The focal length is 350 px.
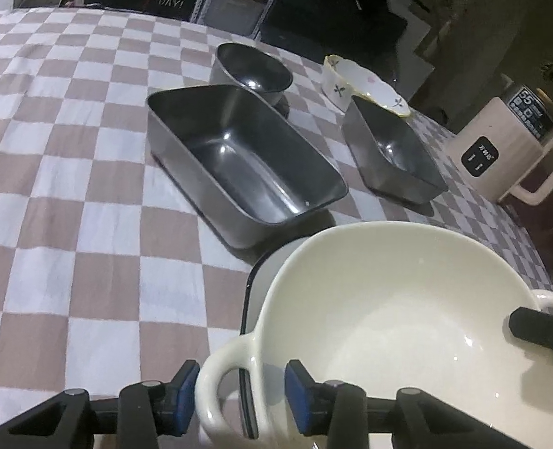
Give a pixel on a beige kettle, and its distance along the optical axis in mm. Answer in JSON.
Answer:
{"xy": [511, 152], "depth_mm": 497}

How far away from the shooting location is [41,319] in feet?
0.476

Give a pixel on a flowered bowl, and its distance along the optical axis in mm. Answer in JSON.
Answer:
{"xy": [360, 82], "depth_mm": 539}

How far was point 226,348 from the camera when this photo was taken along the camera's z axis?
12.8 cm

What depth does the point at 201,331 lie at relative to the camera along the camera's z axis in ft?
0.600

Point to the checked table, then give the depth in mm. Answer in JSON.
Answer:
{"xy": [9, 180], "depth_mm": 184}

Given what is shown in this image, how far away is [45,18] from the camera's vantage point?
1.136 ft

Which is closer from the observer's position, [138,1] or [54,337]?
[54,337]

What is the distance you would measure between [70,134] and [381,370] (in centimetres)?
27.6

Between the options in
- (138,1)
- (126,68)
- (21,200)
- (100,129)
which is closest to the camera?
(21,200)

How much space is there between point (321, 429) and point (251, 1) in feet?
6.776

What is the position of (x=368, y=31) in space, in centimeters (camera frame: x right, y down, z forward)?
(57.6, -119.4, 185.4)

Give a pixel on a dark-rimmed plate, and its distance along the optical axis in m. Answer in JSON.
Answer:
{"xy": [260, 274], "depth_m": 0.174}

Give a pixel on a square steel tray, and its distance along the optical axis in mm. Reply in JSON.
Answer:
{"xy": [393, 147], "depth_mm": 446}

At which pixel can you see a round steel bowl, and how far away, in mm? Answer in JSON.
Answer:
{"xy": [253, 70], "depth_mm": 375}

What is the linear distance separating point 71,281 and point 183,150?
10.1 centimetres

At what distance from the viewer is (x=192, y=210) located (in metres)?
0.236

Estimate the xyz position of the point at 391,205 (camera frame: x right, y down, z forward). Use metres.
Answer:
(0.124, -0.024, 0.365)

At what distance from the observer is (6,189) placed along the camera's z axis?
0.588ft

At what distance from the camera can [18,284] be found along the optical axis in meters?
0.149

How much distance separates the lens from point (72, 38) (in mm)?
331

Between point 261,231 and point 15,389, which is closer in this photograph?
point 15,389

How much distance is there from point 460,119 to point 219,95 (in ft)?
10.372
